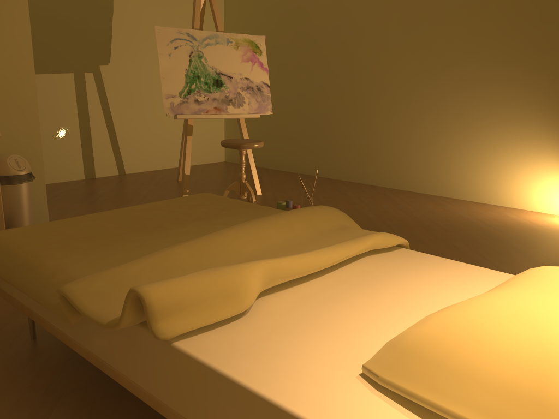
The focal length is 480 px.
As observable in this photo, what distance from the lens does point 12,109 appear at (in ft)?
10.4

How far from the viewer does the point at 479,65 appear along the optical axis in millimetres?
4223

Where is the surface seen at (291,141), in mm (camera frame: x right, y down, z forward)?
(139, -814, 5750)

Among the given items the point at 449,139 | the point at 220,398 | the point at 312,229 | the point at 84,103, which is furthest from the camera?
the point at 84,103

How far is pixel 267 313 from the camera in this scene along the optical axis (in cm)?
128

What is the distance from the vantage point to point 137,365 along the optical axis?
124cm

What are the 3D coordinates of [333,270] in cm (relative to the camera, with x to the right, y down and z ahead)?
(18, 20, 159)

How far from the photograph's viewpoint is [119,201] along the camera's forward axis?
13.6 ft

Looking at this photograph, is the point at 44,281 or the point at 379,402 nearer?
the point at 379,402

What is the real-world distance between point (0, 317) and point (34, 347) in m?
0.35

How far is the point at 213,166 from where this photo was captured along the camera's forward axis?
611 centimetres

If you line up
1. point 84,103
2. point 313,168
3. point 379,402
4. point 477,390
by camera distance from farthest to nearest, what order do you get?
point 313,168 > point 84,103 > point 379,402 > point 477,390

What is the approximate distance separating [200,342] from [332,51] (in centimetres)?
458

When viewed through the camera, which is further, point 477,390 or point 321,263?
point 321,263

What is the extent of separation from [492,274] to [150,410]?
117 cm

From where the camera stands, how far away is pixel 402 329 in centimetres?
121

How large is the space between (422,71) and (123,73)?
3.11 metres

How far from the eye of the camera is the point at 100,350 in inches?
53.8

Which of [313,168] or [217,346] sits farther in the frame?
[313,168]

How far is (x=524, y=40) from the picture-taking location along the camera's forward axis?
3960 millimetres

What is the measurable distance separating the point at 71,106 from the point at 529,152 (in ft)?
14.1

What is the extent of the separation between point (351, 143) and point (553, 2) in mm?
2178

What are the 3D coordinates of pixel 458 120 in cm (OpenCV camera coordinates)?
(163, -81, 442)
